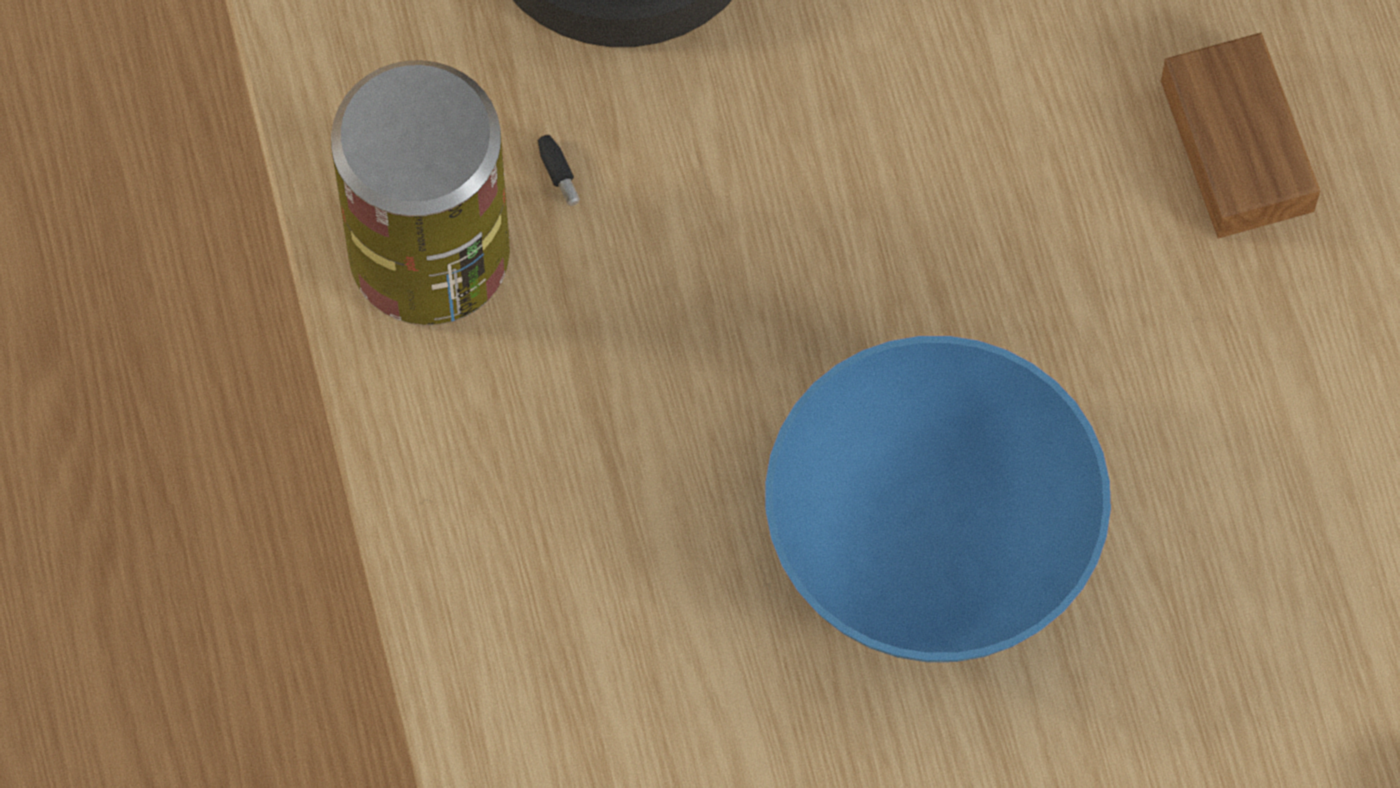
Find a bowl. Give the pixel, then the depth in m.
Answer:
[937, 498], 2.123 m

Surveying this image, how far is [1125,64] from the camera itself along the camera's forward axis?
7.206ft

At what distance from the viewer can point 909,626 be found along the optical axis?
2097 mm

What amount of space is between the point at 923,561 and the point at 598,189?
0.21m

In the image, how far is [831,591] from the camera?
2.09m

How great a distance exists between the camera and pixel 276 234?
10.396ft

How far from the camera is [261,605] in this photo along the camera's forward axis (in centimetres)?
308.4

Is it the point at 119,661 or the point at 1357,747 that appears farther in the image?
the point at 119,661

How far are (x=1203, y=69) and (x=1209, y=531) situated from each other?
194mm

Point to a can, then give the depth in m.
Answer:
[422, 191], 2.042 m

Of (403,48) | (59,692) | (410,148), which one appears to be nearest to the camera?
(410,148)

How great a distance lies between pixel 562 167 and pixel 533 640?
0.20 meters

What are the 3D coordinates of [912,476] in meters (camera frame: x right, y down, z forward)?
(0.085, 0.033, 2.126)

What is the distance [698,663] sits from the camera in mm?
2101

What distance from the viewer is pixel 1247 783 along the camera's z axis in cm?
208.4

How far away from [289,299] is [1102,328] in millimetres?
1080

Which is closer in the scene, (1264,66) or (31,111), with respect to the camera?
(1264,66)

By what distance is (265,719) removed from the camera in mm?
3059

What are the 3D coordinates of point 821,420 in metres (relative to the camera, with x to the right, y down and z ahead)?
(0.048, 0.011, 2.107)
